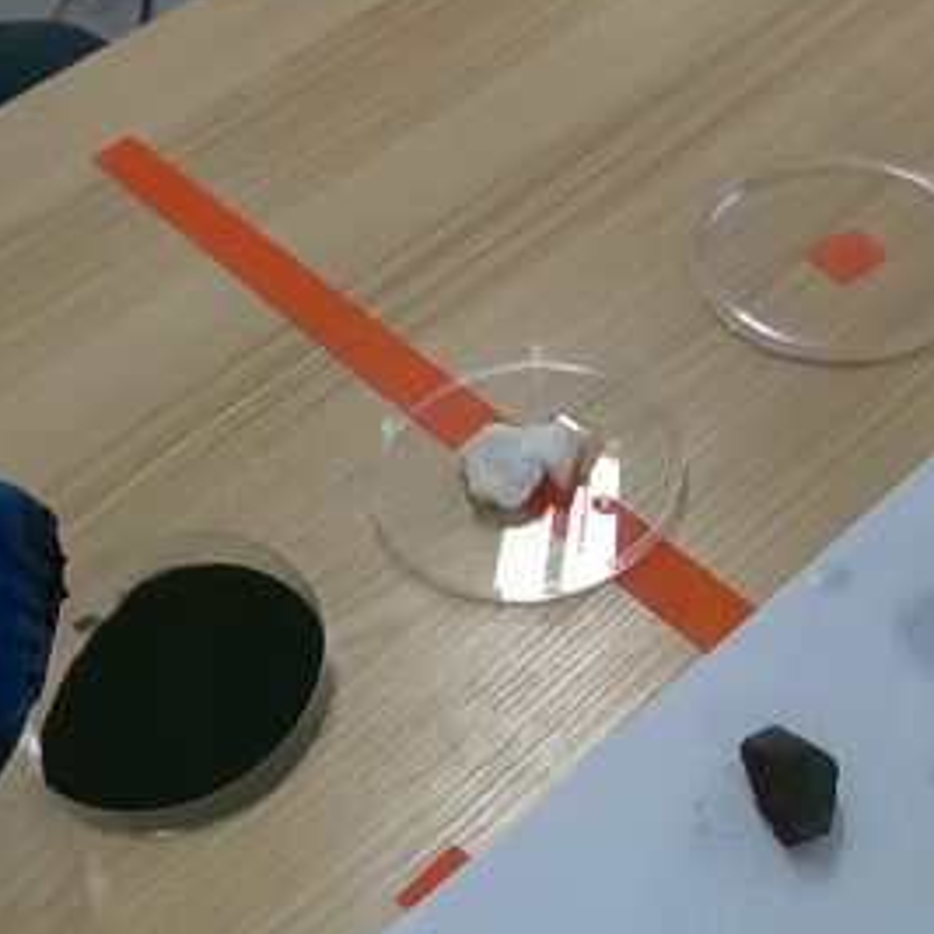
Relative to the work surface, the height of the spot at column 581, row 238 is 0.0 cm.
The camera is 30.9 cm above the work surface.
